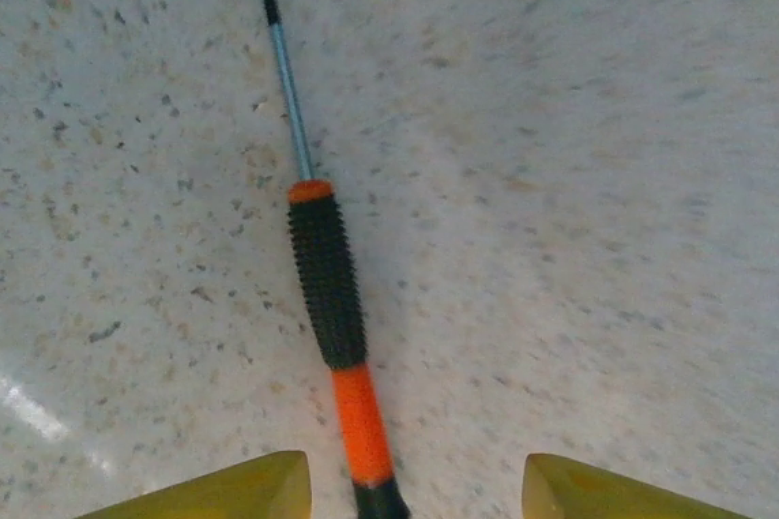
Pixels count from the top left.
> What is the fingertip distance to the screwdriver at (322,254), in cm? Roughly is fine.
6 centimeters
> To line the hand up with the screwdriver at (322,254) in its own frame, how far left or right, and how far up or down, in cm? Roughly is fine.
left by 2 centimeters; up by 2 centimeters
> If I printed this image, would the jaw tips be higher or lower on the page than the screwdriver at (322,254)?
lower
